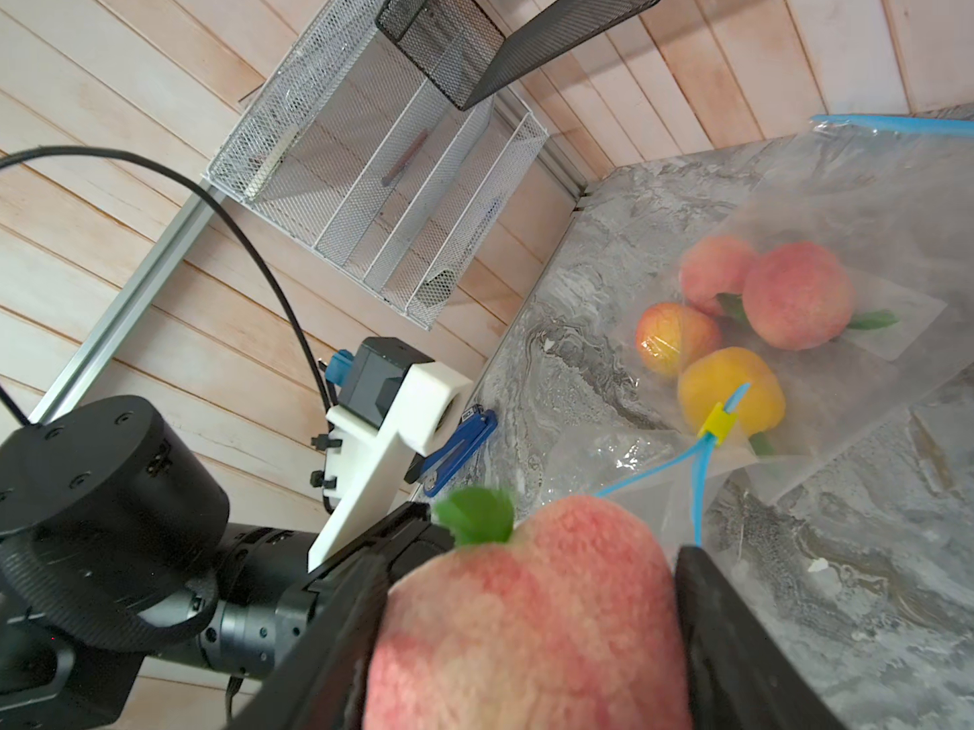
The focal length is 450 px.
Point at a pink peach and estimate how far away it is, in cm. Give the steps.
Pixel: (798, 291)
Endpoints: (774, 249), (821, 343)
Apparent span = sqrt((821 - 774)^2 + (343 - 249)^2) = 105 px
Physical span ≈ 7.7 cm
Depth = focal length * physical span / apparent span = 450 * 7.7 / 105 = 33.0 cm
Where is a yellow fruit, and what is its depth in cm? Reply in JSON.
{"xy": [731, 367], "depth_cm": 34.1}
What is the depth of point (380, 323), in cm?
72.3
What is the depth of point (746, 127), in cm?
52.0
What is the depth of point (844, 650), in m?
0.268
